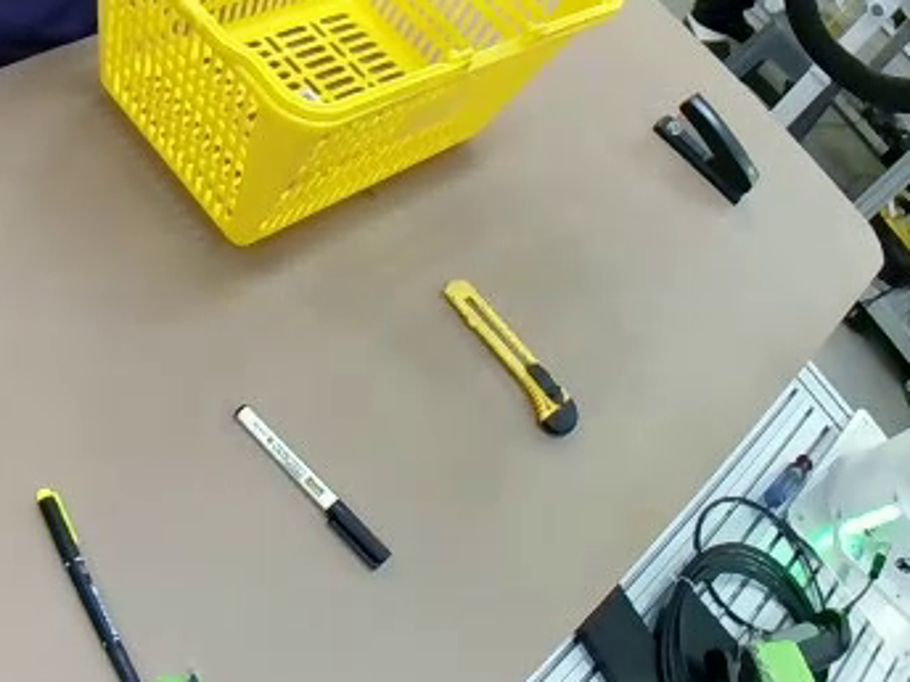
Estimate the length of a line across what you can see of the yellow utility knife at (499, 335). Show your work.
Physical span: about 14.5 cm
Edge pixels: (460, 281), (571, 433)
Span in the image = sqrt((571 - 460)^2 + (433 - 281)^2) = 188 px
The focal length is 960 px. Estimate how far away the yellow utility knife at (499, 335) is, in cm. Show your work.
Distance from the camera = focal length * physical span / span in the image = 960 * 14.5 / 188 = 74.0 cm
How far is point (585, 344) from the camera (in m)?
0.775
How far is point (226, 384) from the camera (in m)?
0.629
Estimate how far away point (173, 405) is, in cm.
60.7
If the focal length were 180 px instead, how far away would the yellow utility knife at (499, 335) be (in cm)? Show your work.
Distance from the camera = focal length * physical span / span in the image = 180 * 14.5 / 188 = 13.9 cm
